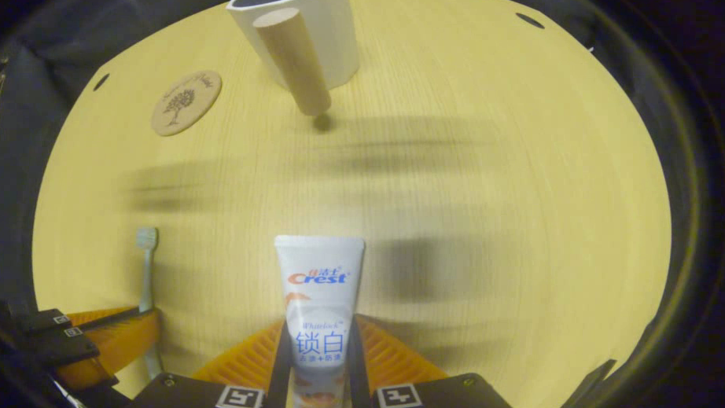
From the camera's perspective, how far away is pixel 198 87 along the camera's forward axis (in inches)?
7.51

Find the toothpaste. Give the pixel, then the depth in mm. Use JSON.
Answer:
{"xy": [317, 320], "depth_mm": 105}

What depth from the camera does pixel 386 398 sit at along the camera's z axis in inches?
2.32

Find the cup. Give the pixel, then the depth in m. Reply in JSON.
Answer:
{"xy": [303, 29], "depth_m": 0.086}

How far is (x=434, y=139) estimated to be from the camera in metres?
0.16

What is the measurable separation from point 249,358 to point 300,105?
16.1 centimetres

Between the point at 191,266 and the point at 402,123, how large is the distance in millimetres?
193

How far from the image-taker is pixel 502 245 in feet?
0.47

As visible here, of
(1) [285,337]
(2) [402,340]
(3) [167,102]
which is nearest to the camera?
(1) [285,337]

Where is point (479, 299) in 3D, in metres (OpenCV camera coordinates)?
(0.076, 0.065, 0.135)

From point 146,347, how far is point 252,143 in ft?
0.68

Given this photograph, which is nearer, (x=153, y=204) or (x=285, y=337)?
(x=285, y=337)

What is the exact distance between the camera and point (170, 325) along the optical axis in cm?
13.6

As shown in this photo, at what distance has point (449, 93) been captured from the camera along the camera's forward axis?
17.1cm

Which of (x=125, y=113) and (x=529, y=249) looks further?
(x=125, y=113)

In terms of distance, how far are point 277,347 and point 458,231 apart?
0.407 ft

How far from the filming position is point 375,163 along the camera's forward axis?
0.525 feet

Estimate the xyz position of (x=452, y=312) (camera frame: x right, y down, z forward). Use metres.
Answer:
(0.058, 0.073, 0.134)

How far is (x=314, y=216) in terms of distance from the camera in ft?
0.50
